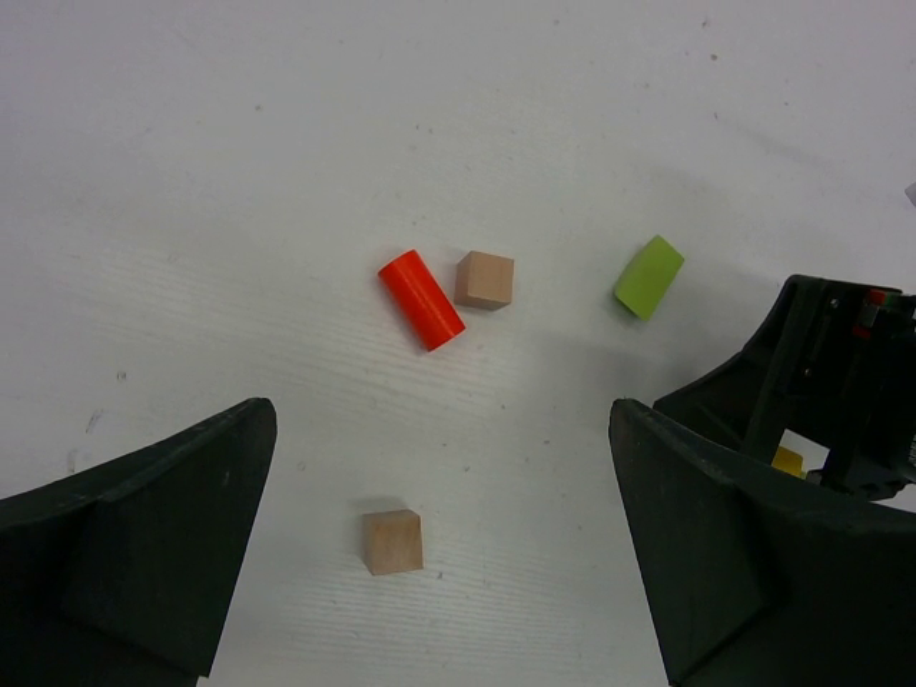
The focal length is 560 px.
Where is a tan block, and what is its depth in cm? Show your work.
Location: (392, 540)
Edges: (389, 512), (395, 571)
Apparent size = sqrt((395 - 389)^2 + (571 - 512)^2) = 59 px
True size: about 2.6 cm
Depth = focal length * true size / apparent size = 560 * 2.6 / 59 = 24.7 cm
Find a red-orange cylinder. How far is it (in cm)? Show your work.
Location: (421, 299)
Edges: (395, 259), (447, 339)
Apparent size = sqrt((447 - 395)^2 + (339 - 259)^2) = 95 px
True size: about 4.9 cm
Depth = focal length * true size / apparent size = 560 * 4.9 / 95 = 28.9 cm
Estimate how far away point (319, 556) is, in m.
0.271
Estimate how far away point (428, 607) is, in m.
0.284
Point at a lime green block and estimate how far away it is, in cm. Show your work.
Location: (650, 272)
Edges: (628, 263), (667, 287)
Apparent size = sqrt((667 - 628)^2 + (287 - 263)^2) = 46 px
True size: about 2.8 cm
Depth = focal length * true size / apparent size = 560 * 2.8 / 46 = 34.1 cm
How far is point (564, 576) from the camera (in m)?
0.310
